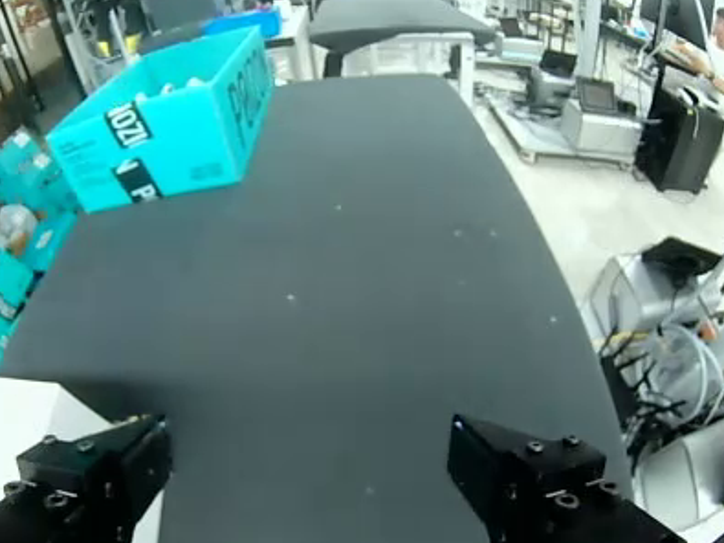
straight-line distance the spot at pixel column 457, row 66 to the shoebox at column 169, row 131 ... 1.30 meters
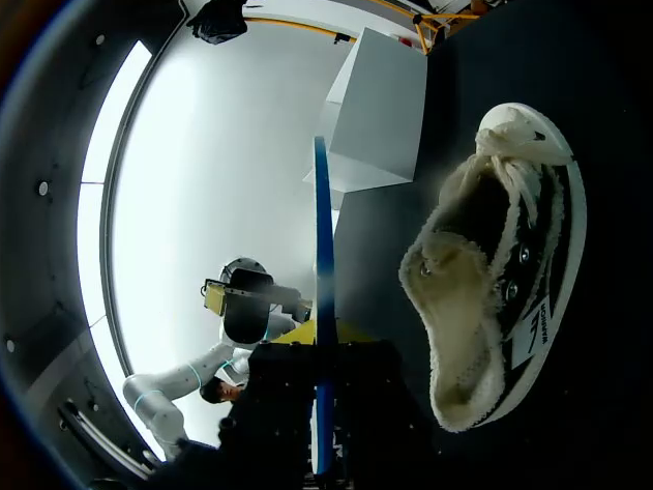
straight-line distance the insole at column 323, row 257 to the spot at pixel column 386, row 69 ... 0.36 meters
